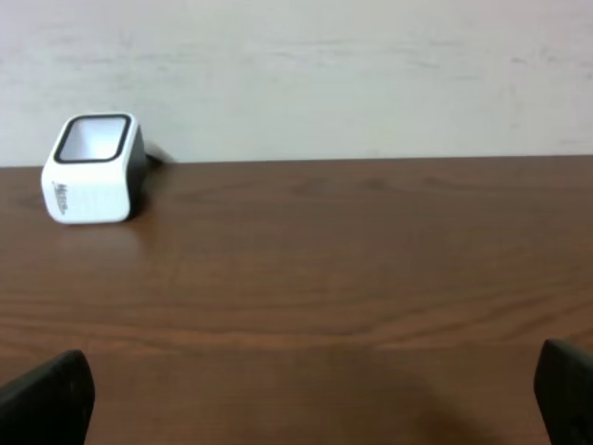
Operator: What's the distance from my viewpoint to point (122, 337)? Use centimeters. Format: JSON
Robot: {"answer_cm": 33.1}
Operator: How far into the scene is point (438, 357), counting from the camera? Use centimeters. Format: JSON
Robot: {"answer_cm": 30.5}
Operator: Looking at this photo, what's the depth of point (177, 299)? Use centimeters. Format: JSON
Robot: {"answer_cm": 36.7}
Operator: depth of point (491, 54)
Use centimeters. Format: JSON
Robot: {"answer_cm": 53.9}
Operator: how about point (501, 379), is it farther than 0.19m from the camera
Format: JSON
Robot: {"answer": true}
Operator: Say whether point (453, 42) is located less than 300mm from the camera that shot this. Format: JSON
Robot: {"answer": false}
